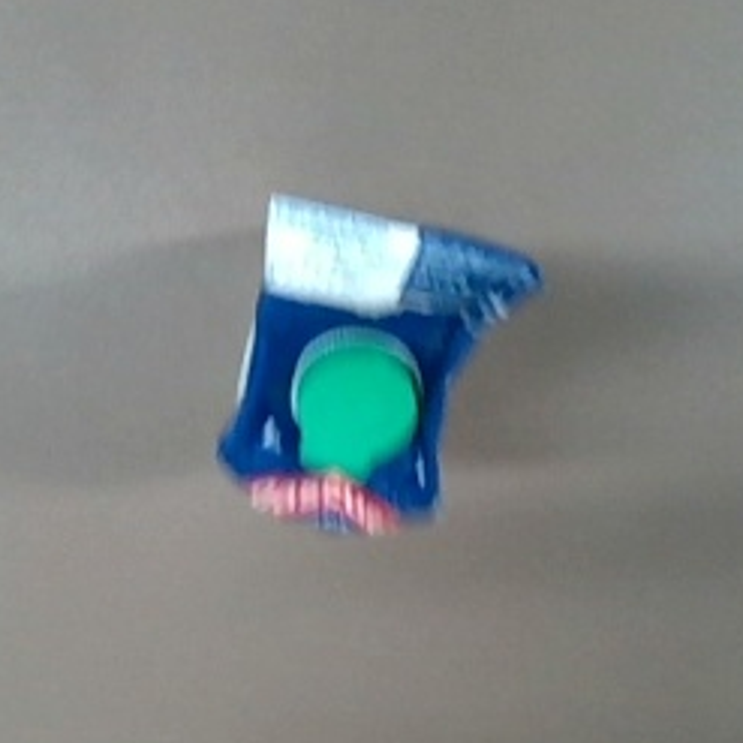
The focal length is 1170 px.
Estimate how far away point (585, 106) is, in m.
0.45
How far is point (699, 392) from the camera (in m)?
0.47
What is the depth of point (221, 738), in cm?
50.8
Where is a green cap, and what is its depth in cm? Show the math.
Pixel: (359, 401)
Endpoints: (357, 329), (357, 479)
Size in pixels = 479 − 329 = 150 px
True size ≈ 3.7 cm
Distance from the camera = focal length × true size / size in pixels = 1170 × 3.7 / 150 = 28.9 cm
